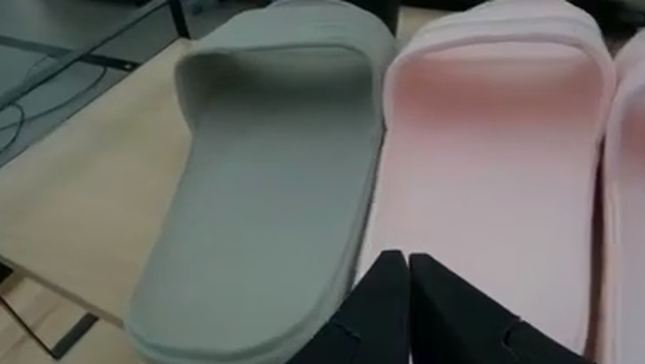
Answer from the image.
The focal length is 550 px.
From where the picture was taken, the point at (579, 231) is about 18.8 centimeters away.
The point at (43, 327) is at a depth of 42.8 centimeters.
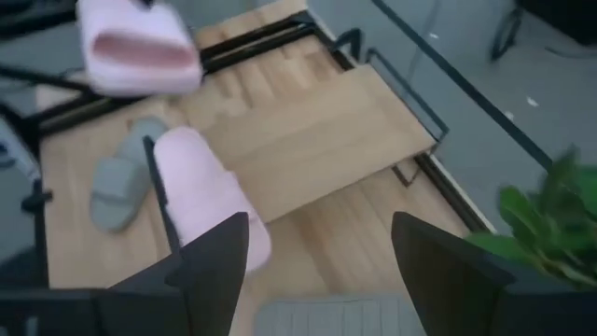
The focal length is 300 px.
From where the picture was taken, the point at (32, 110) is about 72.0 centimeters away.
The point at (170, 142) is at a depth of 44.8 centimeters.
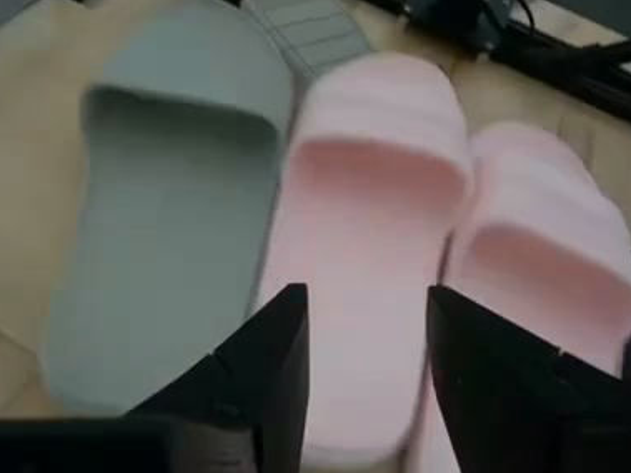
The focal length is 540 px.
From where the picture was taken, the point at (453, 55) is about 65.7 centimeters away.
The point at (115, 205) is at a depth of 27.1 centimeters.
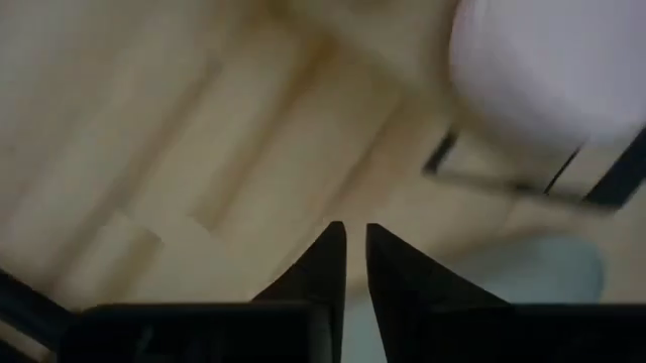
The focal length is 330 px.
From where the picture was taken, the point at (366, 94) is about 28.5 centimeters away.
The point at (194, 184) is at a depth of 28.6 centimeters.
